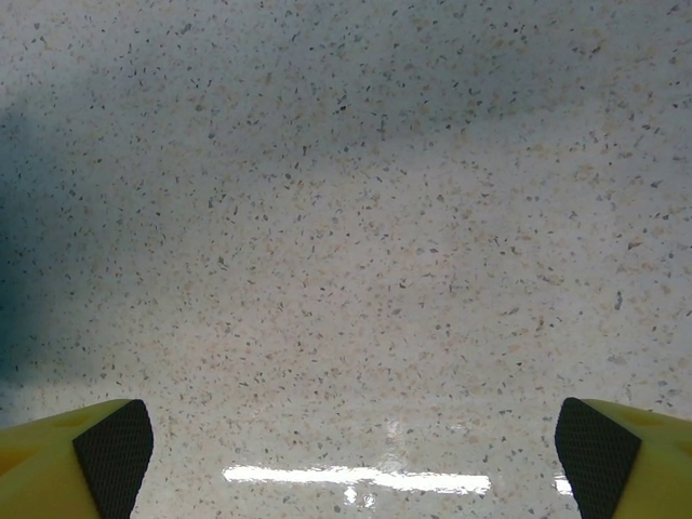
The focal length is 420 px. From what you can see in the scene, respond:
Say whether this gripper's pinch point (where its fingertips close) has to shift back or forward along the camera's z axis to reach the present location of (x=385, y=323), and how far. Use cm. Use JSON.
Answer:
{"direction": "forward", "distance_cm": 11.4}

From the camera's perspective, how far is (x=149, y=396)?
9.78 inches

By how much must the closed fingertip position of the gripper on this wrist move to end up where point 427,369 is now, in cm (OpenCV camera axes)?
(3.7, 1.6, 10.9)

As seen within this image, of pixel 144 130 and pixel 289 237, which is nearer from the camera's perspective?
pixel 289 237

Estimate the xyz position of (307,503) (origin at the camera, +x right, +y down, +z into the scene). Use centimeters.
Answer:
(-2.1, 12.7, 22.3)

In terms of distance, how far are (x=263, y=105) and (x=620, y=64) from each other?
0.164 metres

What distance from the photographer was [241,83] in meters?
0.222

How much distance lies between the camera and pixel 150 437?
0.094 m

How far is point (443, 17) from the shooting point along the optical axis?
19.3 centimetres

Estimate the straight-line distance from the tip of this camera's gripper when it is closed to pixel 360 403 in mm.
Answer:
125

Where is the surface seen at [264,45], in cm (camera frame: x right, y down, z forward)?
(-4.3, -11.3, 21.8)

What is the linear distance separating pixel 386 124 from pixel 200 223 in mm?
113

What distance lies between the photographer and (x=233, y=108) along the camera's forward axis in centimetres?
22.4

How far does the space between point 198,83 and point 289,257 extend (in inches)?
4.27

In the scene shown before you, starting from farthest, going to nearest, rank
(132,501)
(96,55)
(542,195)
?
(96,55)
(542,195)
(132,501)

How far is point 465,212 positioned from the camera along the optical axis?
0.194 metres

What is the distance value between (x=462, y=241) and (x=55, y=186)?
9.71 inches

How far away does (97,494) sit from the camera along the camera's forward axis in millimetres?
75

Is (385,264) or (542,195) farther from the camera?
(385,264)

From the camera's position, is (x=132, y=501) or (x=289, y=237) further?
(x=289, y=237)

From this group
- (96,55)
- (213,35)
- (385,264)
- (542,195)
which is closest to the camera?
(542,195)

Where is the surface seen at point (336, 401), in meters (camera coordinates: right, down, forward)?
(-0.006, 0.070, 0.216)

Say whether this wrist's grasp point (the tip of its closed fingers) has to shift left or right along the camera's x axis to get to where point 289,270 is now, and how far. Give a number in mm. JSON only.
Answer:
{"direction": "left", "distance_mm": 32}

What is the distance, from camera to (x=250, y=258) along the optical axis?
22.6 cm

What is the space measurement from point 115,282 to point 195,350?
67 mm

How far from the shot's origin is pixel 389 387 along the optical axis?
0.208 metres

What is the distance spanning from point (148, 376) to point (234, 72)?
0.587ft
